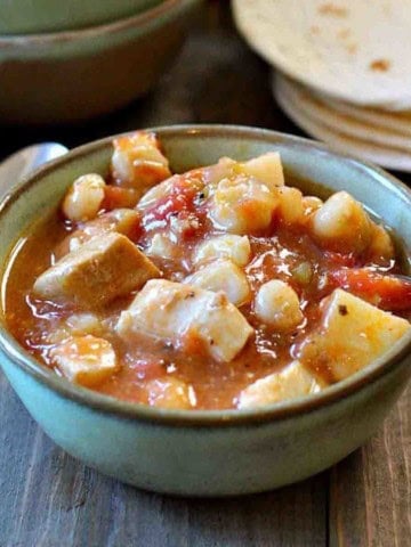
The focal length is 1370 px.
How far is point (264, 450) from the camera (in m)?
0.336
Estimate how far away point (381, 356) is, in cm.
34.6
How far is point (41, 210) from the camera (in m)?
0.412
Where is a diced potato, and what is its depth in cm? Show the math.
Position in the image: (186, 318)
Endpoints: (130, 305), (251, 333)
Size in the image = sqrt((251 - 130)^2 + (333 - 305)^2) = 124 px
Real size ≈ 3.2 cm
Depth = focal length * real size / size in the image = 1370 * 3.2 / 124 = 35.4 cm
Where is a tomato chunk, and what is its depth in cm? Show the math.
Position in the image: (175, 202)
Endpoints: (145, 228), (200, 179)
Size in the image = sqrt((200 - 145)^2 + (228 - 179)^2) = 74 px
Real size ≈ 2.1 cm
Depth = focal length * real size / size in the image = 1370 * 2.1 / 74 = 38.9 cm
